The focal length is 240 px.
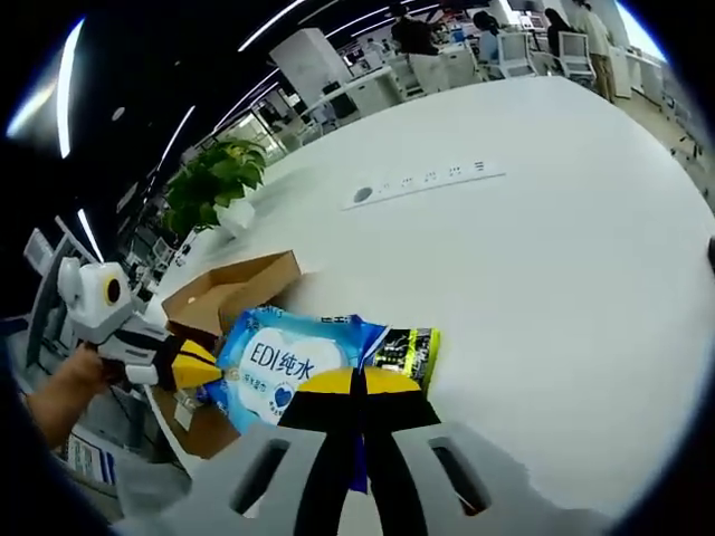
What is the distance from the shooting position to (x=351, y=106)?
12.815 feet

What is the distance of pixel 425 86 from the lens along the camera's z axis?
189.1 cm

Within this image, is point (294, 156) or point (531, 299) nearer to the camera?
point (531, 299)

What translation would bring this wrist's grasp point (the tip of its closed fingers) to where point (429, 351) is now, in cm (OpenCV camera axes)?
(5.2, 2.3, 6.6)

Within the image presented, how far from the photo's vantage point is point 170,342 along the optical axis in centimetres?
16.7

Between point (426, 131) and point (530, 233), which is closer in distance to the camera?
point (530, 233)

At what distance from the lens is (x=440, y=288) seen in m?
0.230

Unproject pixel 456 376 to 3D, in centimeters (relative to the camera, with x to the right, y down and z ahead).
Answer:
(8.2, 9.5, 17.0)

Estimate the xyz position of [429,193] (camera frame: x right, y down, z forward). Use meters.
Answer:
(0.105, -0.104, 0.329)

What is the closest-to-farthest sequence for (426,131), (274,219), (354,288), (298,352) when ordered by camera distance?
(298,352) → (354,288) → (426,131) → (274,219)

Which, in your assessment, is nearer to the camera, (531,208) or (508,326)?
(508,326)

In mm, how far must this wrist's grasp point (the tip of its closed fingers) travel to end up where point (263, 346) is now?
100

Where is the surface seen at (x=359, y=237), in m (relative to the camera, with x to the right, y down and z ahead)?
(0.001, -0.040, 0.348)

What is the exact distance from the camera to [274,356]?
0.159m

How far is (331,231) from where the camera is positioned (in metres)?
0.396

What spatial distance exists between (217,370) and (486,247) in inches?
11.66

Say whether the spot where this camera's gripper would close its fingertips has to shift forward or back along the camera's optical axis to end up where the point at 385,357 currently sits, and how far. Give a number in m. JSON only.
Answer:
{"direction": "forward", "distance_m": 0.083}

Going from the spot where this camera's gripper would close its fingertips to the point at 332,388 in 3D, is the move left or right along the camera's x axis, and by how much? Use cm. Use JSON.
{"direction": "left", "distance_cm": 2.2}

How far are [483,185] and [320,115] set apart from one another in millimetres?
4526

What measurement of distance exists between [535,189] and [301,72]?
223.05 inches

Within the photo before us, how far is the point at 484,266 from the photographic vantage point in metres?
0.217

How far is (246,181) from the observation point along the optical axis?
0.597 metres

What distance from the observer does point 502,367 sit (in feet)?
0.502

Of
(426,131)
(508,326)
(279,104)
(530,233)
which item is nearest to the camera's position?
(508,326)

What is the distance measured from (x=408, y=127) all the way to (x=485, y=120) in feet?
0.681

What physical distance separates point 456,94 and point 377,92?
7.651 feet

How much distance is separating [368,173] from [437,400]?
0.426 metres
